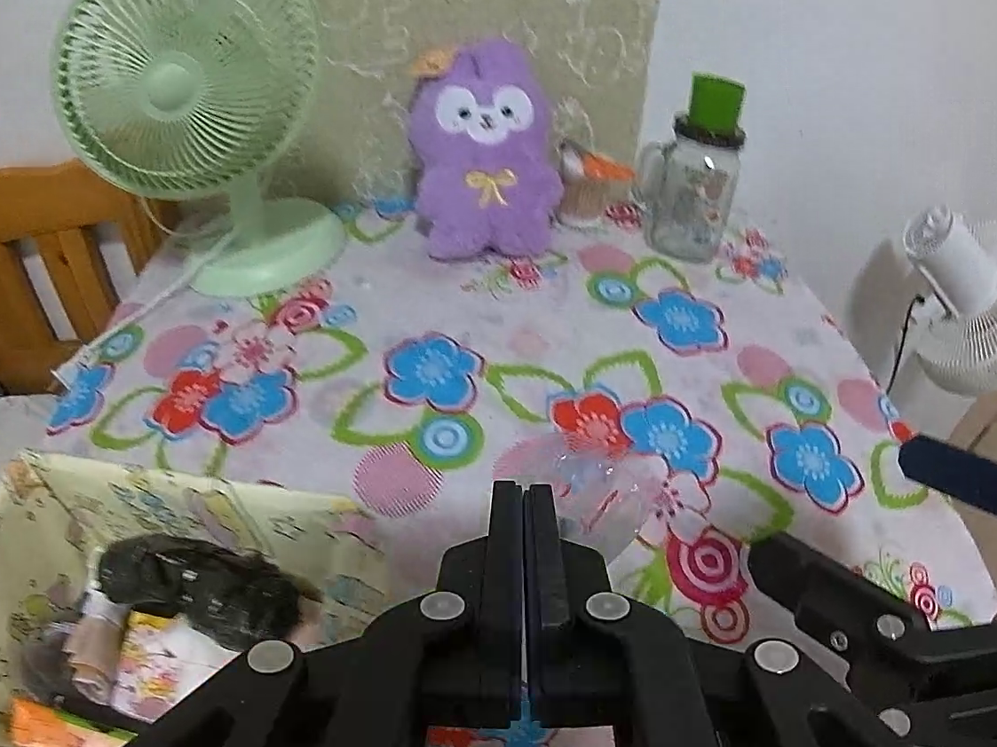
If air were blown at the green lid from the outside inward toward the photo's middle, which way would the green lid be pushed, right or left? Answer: Left.
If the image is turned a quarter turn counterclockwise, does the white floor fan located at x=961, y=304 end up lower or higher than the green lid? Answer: Higher.
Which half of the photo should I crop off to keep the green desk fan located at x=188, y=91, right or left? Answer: Right.
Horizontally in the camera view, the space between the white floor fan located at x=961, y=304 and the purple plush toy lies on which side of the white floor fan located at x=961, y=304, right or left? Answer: Left.
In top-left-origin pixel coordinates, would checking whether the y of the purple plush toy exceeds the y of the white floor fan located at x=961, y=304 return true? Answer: No.
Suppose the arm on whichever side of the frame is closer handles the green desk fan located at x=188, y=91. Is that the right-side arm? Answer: No.
